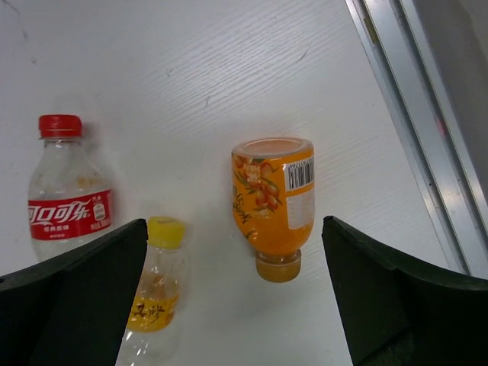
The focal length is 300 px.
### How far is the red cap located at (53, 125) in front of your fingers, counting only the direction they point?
10.3 cm

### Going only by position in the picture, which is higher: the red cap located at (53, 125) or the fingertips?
the red cap located at (53, 125)

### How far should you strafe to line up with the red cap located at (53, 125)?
left by 14.2 cm

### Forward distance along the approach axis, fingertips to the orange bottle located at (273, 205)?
4.7 cm

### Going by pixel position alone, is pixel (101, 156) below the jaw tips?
no

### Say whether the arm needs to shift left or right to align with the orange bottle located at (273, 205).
right

